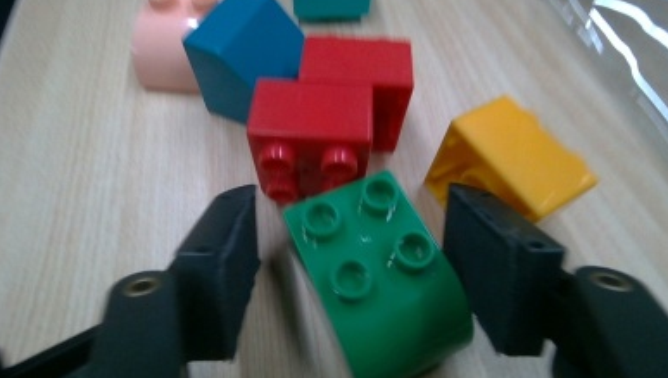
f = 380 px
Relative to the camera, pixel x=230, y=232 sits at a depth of 7.3 cm.
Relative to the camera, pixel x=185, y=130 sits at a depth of 13.1 cm.
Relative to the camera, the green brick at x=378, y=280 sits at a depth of 8.6 cm.
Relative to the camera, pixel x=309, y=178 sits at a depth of 10.8 cm.
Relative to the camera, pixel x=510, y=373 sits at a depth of 9.7 cm.
